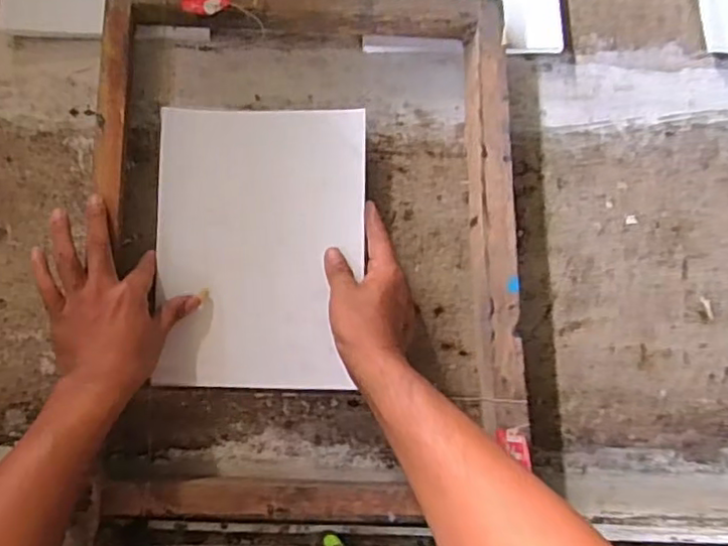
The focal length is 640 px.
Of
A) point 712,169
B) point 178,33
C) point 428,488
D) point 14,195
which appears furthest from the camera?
point 712,169

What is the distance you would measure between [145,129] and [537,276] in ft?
1.383

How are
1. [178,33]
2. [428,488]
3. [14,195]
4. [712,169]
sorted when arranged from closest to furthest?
1. [428,488]
2. [14,195]
3. [178,33]
4. [712,169]

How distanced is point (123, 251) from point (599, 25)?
22.05 inches

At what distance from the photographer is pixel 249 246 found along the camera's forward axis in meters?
0.612

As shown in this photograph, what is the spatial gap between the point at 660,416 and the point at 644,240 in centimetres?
17.1

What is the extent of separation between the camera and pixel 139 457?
0.562 meters

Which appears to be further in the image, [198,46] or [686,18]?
[686,18]

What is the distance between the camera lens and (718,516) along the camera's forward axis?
0.681m

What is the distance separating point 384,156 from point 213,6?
227 millimetres

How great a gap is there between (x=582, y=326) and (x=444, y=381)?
149 mm

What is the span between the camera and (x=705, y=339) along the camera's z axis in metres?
0.705

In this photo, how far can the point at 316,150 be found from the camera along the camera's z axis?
63.0 centimetres

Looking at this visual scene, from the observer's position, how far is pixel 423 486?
1.596 ft

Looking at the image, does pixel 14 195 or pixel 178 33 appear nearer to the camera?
pixel 14 195

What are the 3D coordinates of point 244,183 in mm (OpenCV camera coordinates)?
(-120, -89, 617)

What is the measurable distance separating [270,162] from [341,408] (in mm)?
246

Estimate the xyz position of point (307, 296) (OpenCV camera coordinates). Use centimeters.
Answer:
(-5.9, 2.2, 62.1)

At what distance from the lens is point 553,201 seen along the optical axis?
27.64 inches

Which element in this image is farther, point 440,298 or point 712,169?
point 712,169

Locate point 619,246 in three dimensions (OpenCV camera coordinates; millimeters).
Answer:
(246, -30, 706)

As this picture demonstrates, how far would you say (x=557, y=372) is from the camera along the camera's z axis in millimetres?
671

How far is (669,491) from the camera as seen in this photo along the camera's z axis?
0.673 m
